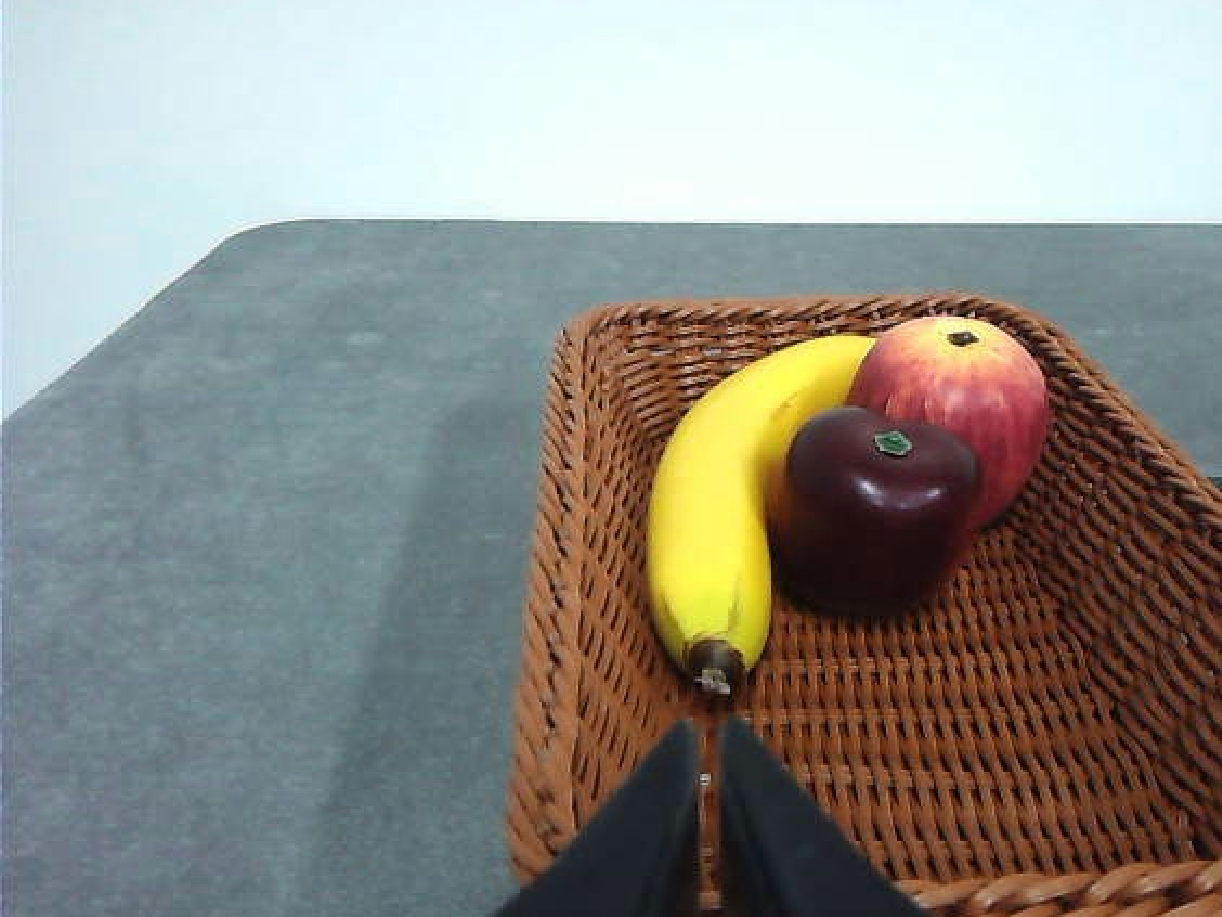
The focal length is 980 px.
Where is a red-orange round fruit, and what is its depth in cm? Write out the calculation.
Position in the image: (963, 393)
Edge pixels: (890, 330), (1033, 470)
Apparent span = sqrt((1033 - 890)**2 + (470 - 330)**2) = 200 px
True span ~ 6.7 cm
Depth = focal length * true span / apparent span = 980 * 6.7 / 200 = 32.8 cm
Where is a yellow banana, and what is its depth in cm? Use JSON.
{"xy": [716, 512], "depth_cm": 28.9}
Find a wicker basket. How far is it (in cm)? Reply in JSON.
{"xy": [1127, 707], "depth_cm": 27.5}
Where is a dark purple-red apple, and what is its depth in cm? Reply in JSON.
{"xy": [876, 512], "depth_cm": 27.4}
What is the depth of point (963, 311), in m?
0.399
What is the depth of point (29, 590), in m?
0.333
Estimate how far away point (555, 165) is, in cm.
66.9
